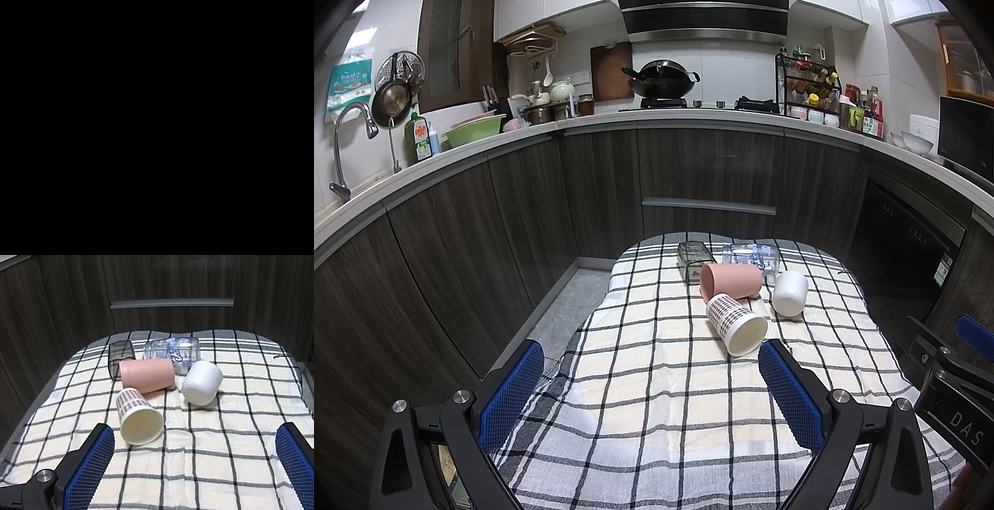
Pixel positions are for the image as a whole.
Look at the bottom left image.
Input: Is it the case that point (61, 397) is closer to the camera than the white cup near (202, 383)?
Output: Nope
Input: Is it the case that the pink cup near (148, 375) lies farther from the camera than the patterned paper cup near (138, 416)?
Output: Yep
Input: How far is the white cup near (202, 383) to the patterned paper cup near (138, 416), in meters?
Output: About 0.129 meters apart.
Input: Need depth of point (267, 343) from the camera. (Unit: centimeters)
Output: It's 58.9 centimeters away.
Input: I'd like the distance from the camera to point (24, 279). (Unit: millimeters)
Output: Approximately 969 millimeters.
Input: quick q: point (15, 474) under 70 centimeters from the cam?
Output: Yep
